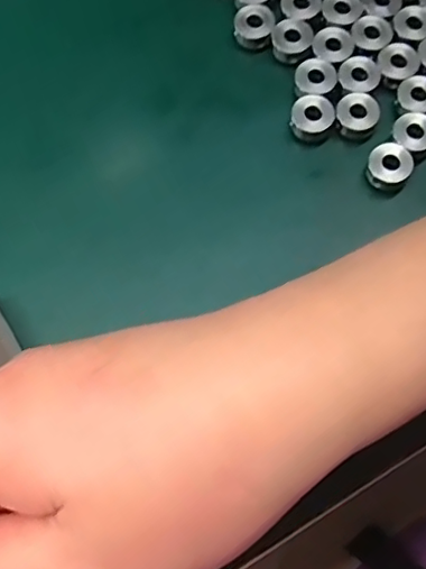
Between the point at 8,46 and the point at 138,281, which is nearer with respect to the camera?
the point at 138,281

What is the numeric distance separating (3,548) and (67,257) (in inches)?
6.54

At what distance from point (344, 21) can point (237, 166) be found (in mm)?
90

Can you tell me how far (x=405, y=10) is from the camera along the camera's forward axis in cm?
31.4

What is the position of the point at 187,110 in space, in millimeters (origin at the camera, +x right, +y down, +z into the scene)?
(-12, -83, 320)

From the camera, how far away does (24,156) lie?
1.019 ft

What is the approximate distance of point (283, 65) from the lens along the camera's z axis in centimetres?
32.3

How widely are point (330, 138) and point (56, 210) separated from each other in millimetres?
131

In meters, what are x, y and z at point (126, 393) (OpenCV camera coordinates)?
(-0.018, 0.023, 0.141)

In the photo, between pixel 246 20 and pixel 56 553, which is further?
pixel 246 20

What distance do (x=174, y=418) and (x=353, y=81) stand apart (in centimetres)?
22.0

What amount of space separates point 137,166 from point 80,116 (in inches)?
1.48

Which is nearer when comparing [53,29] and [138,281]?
[138,281]

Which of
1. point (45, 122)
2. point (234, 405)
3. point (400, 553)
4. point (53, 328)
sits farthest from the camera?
point (400, 553)

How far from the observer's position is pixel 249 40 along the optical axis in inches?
12.70

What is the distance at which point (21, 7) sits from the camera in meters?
0.342

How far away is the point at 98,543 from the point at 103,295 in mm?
165

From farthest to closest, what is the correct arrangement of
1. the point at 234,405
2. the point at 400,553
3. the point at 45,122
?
the point at 400,553 > the point at 45,122 > the point at 234,405

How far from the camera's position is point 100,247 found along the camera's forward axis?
11.79 inches

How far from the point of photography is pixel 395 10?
32.3 cm

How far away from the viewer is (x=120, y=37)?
1.078 ft

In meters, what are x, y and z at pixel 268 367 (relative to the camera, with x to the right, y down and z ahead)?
(0.012, 0.018, 0.145)

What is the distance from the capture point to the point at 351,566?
0.417 m
